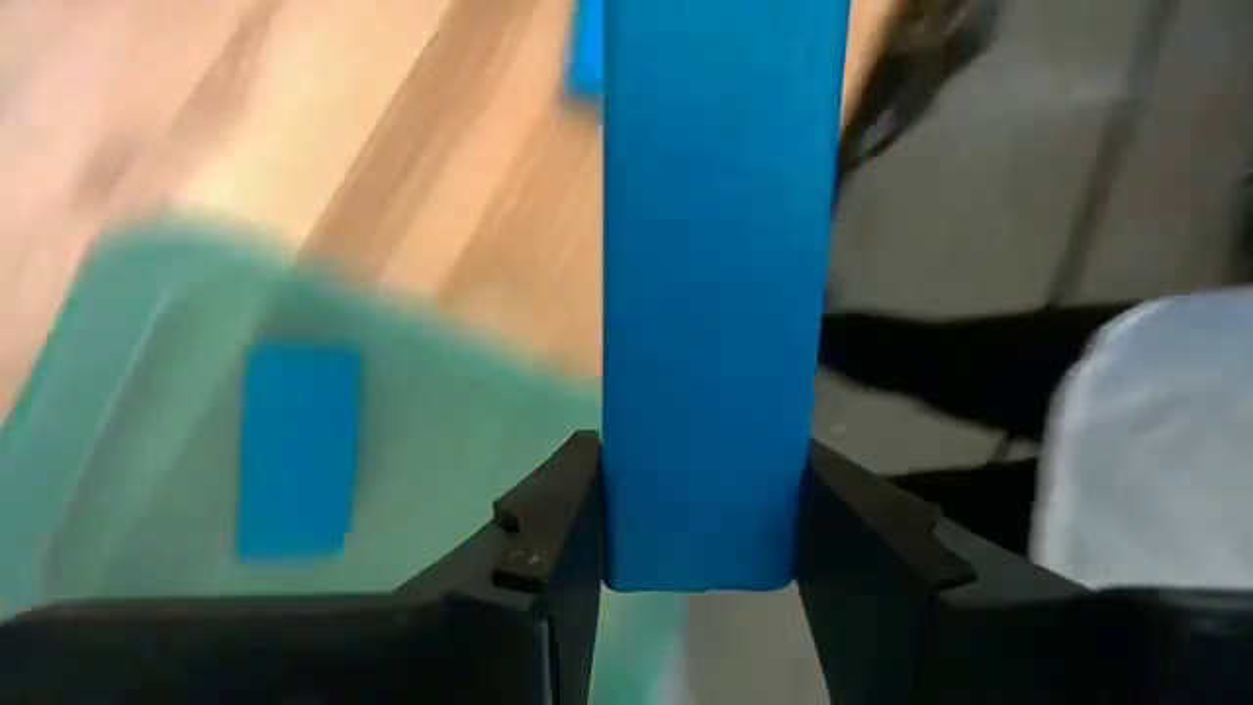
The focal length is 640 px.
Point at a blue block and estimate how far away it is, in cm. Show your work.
Location: (723, 275)
Edges: (603, 295), (825, 295)
Size in pixels = 825 - 603 = 222 px
Real size ~ 3.0 cm
Depth = focal length * real size / size in pixels = 640 * 3.0 / 222 = 8.6 cm
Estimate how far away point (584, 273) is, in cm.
26.5
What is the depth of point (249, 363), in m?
0.188
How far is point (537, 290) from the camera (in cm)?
25.5
